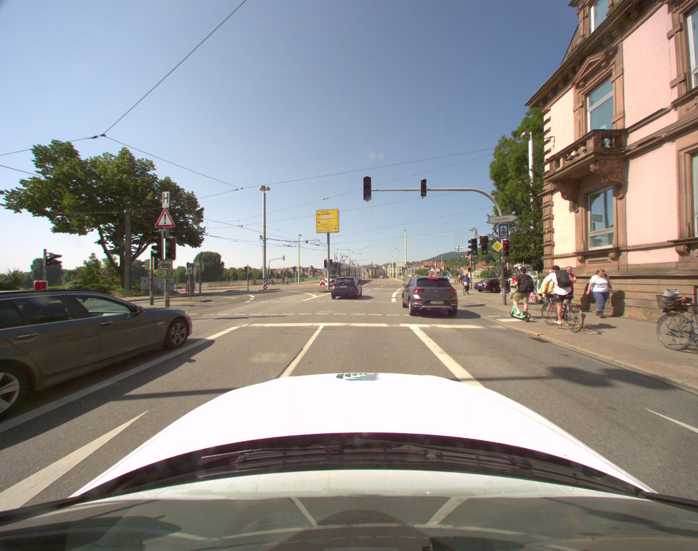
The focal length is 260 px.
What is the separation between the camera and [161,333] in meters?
5.40

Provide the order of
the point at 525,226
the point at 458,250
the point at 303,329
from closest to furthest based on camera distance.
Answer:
1. the point at 303,329
2. the point at 525,226
3. the point at 458,250

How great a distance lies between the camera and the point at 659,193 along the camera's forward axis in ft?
25.9

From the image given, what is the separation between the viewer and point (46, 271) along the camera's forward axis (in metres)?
15.2

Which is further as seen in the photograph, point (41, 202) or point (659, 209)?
point (41, 202)

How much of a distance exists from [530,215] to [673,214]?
10616 millimetres

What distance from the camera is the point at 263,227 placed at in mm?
32716

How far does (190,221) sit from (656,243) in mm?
35237

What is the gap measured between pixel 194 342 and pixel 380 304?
30.6 ft

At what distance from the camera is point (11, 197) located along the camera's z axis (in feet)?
64.8

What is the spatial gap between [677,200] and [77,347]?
1400cm

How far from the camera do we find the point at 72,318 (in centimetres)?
396

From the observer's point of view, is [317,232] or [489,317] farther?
[317,232]

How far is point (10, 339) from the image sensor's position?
314cm

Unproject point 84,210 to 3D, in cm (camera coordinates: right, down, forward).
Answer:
(-2259, -523, 2195)

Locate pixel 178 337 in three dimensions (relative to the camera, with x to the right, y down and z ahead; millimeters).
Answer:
(-3979, 1421, 5939)

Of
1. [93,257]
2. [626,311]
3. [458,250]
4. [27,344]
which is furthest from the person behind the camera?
[93,257]

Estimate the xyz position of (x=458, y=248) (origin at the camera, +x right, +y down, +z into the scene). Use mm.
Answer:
(14864, -3517, 37262)

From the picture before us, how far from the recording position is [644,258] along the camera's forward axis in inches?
328

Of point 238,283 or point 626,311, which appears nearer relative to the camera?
point 626,311

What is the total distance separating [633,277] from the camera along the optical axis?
8.57 meters

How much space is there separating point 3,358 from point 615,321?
42.9 ft

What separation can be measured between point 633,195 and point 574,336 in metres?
6.05
